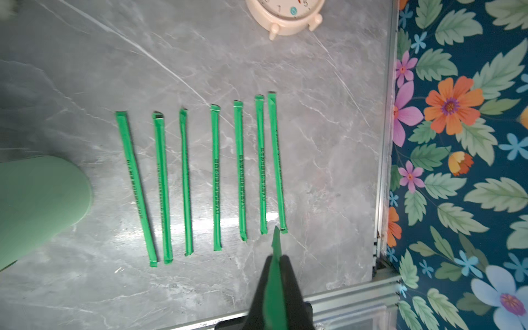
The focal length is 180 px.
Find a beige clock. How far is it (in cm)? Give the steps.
Pixel: (283, 16)
Endpoints: (256, 20), (322, 20)
Apparent size = 322 − 256 = 66 px
Real size ≈ 9.7 cm
Distance = focal length × real size ÷ apparent size = 180 × 9.7 ÷ 66 = 26.5 cm
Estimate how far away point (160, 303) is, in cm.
33.0
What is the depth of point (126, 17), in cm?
25.4
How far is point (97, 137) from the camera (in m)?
0.271
